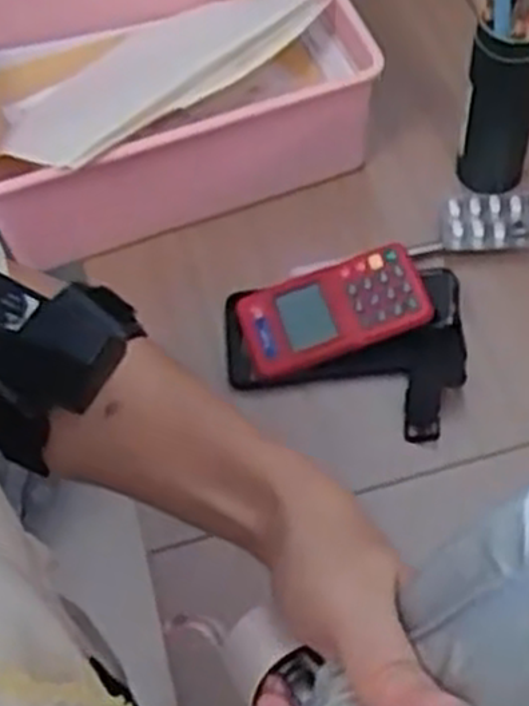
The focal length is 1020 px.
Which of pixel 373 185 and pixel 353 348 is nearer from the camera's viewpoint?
pixel 353 348

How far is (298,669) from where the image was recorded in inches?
13.86

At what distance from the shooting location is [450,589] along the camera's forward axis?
31.6 centimetres

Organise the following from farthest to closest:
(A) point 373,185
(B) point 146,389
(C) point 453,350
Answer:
(A) point 373,185
(C) point 453,350
(B) point 146,389

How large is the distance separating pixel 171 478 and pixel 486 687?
156 mm

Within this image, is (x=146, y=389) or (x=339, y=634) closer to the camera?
(x=339, y=634)

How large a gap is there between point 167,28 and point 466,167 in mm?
283

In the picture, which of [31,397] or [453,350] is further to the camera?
[453,350]

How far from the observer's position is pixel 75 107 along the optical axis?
33.11 inches

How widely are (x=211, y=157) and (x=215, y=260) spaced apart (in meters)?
0.084

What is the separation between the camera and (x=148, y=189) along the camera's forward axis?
749 millimetres

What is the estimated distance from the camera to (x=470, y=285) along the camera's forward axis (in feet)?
2.428

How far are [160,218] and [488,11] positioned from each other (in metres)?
0.287

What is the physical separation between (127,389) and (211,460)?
0.048 metres

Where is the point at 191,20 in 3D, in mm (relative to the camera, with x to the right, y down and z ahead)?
(-61, -279, 858)

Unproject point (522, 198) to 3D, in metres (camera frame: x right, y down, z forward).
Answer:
(0.197, -0.118, 0.767)

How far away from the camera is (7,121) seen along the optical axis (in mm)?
839

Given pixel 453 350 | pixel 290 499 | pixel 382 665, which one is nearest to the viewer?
pixel 382 665

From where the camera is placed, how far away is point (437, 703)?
0.296 meters

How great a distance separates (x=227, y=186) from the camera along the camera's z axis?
2.591ft

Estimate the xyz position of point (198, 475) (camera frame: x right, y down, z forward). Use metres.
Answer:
(-0.025, 0.047, 0.397)

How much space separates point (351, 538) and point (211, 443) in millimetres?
70

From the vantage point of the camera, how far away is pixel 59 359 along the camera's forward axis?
0.380 meters
